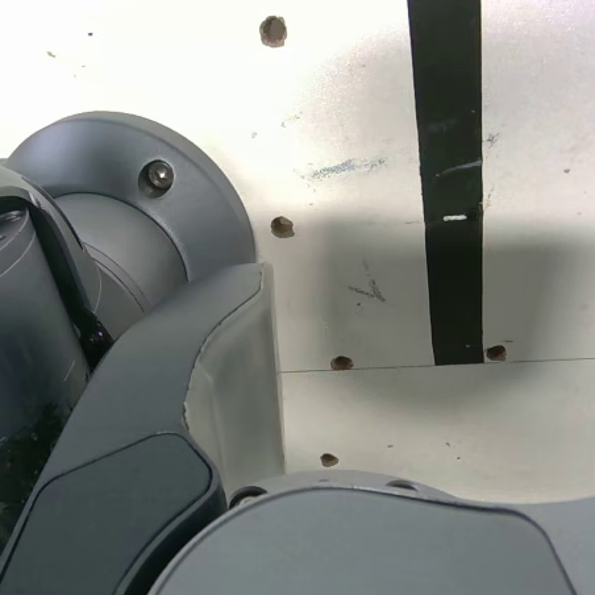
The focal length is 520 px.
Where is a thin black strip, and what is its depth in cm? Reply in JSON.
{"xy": [445, 26], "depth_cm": 15.0}
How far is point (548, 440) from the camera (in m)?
0.237
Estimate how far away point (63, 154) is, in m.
0.179
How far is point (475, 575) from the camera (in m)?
0.051
